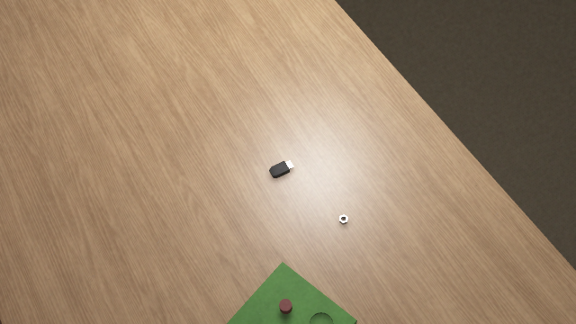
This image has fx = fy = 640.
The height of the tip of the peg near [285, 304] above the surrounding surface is 0.5 inches.
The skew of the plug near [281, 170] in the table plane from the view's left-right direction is 27°.
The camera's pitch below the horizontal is 59°.
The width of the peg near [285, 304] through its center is 0.7 inches.
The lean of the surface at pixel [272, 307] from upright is 90°.
